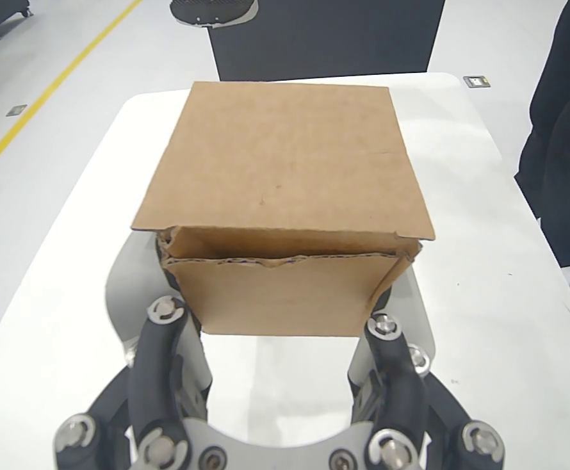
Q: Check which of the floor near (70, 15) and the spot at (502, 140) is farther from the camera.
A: It would be the floor near (70, 15).
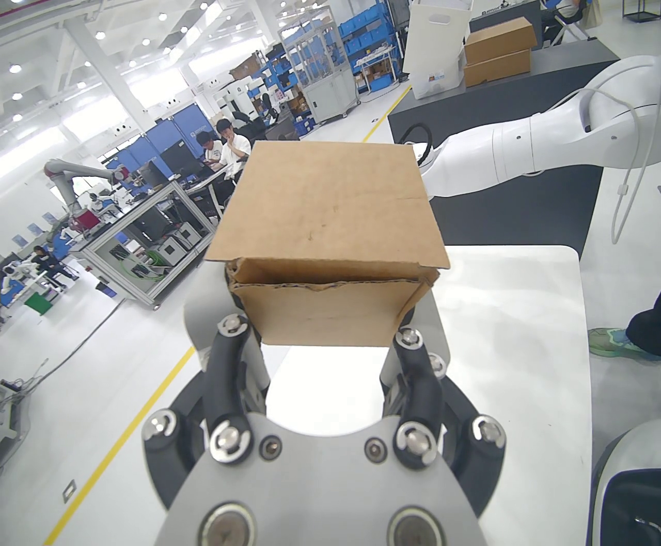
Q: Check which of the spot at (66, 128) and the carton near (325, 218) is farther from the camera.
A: It would be the spot at (66, 128).
